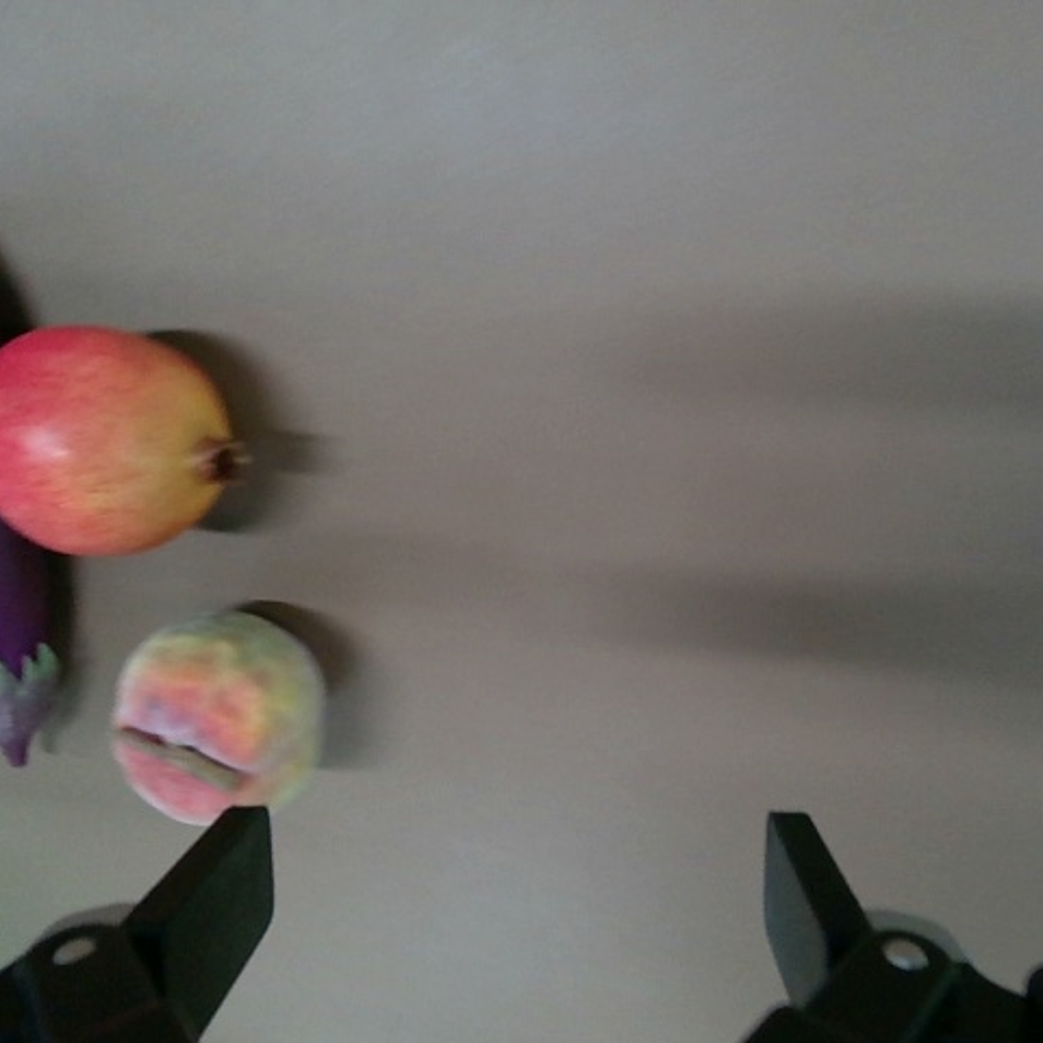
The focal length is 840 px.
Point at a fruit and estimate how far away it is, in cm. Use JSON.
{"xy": [101, 446], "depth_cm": 25.2}
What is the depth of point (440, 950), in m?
0.40
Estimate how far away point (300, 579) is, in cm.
33.9
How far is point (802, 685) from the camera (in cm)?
31.3
